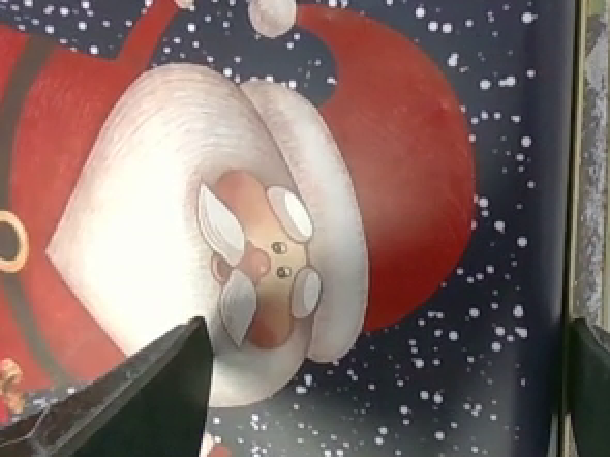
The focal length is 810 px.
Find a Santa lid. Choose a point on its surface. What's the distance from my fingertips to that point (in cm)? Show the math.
Where the fingertips would meet: pixel (383, 346), depth ≈ 14.9 cm
Santa lid: pixel (393, 118), depth ≈ 13.2 cm
Ahead = object depth − fingertip depth = 13.2 − 14.9 = -1.7 cm
Right of the fingertips ≈ 0.2 cm
Down from the fingertips ≈ -3.9 cm
Total distance = √(ahead² + right² + down²) = √((-1.7)² + 0.2² + (-3.9)²) = 4.3 cm
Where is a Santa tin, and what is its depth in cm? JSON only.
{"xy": [242, 81], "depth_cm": 14.1}
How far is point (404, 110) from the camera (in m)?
0.131
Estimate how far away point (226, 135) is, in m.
0.145
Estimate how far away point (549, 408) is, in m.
0.135
